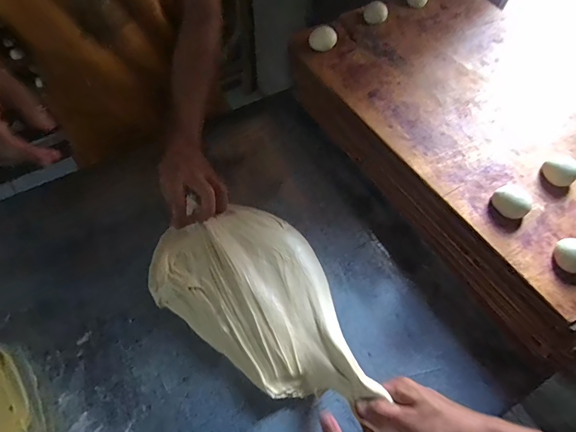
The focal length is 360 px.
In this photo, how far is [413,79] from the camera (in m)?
0.616

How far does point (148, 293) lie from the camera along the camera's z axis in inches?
20.70

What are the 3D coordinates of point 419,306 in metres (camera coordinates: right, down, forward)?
(0.189, 0.131, 0.521)

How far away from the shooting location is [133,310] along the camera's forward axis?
51.2cm

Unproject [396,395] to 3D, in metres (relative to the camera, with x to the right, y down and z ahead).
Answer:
(0.117, 0.192, 0.386)

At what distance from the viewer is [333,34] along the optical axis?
2.116ft

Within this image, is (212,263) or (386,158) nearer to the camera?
(212,263)

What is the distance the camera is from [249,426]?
1.455 feet

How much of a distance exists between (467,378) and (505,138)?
35.5 centimetres

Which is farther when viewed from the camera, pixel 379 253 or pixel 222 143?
pixel 222 143

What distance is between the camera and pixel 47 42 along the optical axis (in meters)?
0.555

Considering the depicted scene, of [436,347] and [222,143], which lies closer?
[436,347]

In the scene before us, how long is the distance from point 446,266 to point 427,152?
17.6 centimetres

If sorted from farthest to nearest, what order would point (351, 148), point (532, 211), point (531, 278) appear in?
point (351, 148), point (532, 211), point (531, 278)

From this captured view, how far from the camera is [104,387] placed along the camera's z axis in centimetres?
45.8

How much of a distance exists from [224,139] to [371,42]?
32.2cm

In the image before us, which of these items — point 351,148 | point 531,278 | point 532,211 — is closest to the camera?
point 531,278

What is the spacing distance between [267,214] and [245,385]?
240mm

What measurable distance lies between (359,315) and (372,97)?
1.135 ft

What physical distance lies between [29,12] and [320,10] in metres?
1.036

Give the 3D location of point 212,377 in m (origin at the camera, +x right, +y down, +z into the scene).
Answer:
(-0.096, 0.207, 0.468)

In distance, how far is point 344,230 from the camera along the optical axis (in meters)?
0.587

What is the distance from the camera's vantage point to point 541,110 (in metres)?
0.596
